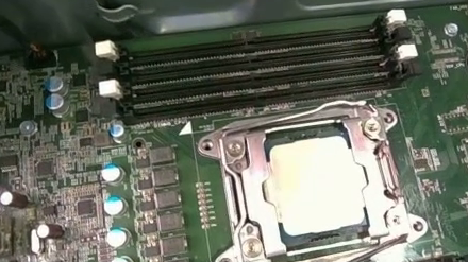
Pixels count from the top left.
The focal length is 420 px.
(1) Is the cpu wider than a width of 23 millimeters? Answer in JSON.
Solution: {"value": true}
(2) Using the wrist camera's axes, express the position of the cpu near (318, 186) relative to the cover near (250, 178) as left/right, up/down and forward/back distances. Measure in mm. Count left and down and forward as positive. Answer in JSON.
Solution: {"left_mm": -32, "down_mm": 4, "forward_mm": 0}
